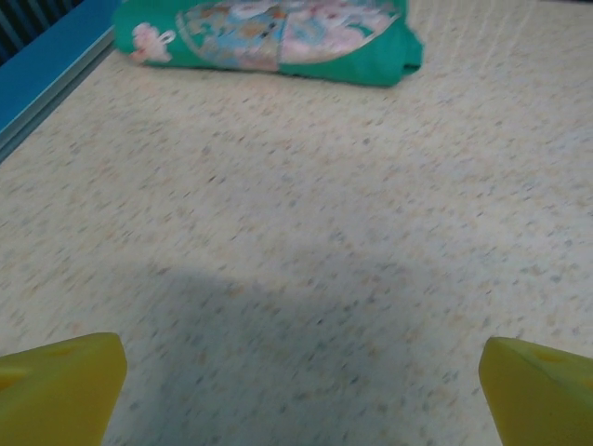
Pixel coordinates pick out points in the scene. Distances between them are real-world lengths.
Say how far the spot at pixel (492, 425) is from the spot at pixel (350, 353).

6.1 centimeters

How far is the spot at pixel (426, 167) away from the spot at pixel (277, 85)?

That's roughly 12.7 centimeters.

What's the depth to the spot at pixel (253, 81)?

Depth: 27.6 centimeters.

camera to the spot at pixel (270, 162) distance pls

It's 22.7 centimeters away.

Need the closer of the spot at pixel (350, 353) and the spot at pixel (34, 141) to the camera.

The nearer one is the spot at pixel (350, 353).

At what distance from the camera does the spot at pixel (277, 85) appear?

27.3 centimeters.

